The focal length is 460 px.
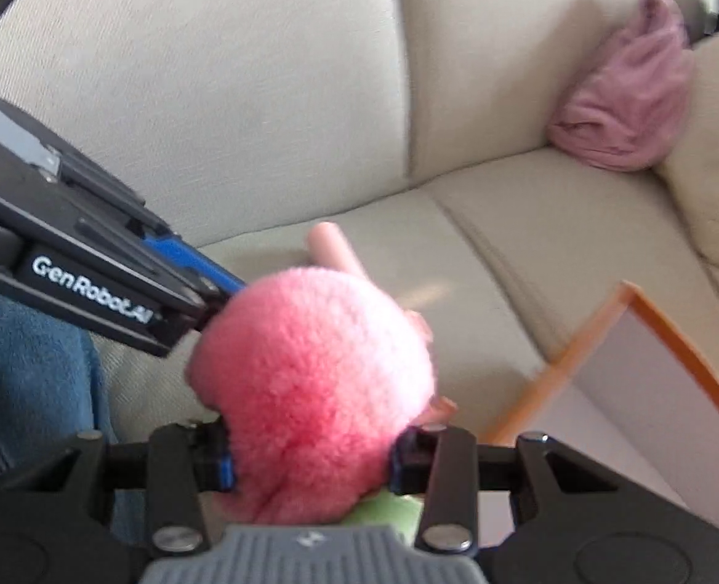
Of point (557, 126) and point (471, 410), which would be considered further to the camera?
point (557, 126)

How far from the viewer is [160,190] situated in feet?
1.190

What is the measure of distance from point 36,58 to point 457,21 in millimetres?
373

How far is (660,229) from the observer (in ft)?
1.316

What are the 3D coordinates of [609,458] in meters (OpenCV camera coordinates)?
(0.177, 0.114, 0.272)

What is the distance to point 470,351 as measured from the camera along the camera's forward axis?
1.045 ft

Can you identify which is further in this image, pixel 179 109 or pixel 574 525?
pixel 179 109

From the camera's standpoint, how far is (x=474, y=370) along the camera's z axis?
1.013ft

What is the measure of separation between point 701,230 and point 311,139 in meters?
0.415

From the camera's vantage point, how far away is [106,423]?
0.241 meters

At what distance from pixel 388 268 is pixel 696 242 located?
343 mm

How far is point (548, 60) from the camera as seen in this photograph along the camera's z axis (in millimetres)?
429

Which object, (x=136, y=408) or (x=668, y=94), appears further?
(x=668, y=94)

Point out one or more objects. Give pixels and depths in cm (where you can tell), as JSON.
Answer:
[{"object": "box", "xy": [690, 350]}, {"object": "pom-pom", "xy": [315, 381], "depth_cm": 10.2}]

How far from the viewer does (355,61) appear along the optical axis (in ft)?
1.208

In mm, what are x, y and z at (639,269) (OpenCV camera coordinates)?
(261, -23, 369)

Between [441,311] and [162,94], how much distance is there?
27.7cm

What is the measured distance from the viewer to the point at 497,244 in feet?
1.256
